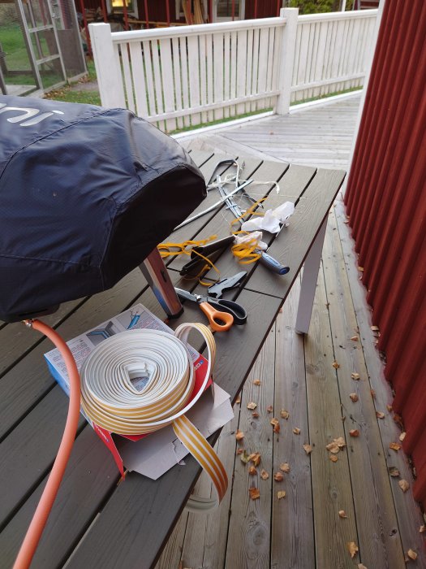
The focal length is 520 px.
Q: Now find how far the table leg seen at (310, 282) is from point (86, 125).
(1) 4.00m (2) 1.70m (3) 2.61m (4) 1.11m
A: 4
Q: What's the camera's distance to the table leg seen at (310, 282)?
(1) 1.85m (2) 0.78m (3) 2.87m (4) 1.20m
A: 1
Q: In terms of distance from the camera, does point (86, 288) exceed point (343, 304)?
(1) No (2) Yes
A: 1
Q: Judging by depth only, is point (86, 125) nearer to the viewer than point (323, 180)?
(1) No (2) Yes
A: 2
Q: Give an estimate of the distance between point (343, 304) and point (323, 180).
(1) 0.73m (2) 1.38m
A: 1
